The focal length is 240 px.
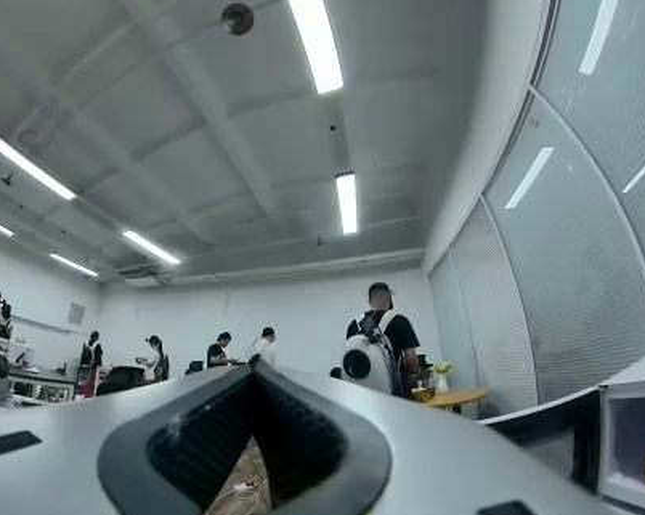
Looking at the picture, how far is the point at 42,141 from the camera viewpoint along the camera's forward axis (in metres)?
1.70

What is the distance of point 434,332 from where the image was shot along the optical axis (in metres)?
3.69

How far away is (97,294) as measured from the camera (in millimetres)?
4483

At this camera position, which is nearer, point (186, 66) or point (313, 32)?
point (313, 32)

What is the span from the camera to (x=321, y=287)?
428.0cm

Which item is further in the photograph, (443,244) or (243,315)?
(243,315)

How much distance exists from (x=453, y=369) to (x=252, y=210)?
12.637 ft

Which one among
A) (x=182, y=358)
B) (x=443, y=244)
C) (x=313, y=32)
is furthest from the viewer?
(x=182, y=358)

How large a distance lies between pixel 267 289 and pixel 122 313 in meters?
3.79

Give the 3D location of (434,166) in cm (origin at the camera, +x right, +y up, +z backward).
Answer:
(141.2, 109.3, -291.9)

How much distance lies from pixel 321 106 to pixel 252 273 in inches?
113.91

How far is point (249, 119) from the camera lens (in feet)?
8.12

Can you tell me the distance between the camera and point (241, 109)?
235.0cm

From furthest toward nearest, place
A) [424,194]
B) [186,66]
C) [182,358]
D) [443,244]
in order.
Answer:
[182,358], [424,194], [443,244], [186,66]

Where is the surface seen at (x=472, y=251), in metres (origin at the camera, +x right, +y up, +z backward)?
(1.532, 0.053, -2.431)

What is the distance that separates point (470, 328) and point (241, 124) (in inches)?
136.14

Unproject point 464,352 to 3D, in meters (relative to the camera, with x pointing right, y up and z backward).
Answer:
(1.712, -1.096, -2.761)

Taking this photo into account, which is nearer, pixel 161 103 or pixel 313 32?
pixel 313 32

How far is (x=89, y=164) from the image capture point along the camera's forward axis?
2.29m

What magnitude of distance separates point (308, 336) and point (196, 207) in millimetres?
2896

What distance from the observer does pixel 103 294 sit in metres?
4.69

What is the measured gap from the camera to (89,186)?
101.63 inches

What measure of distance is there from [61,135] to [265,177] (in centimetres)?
295.6
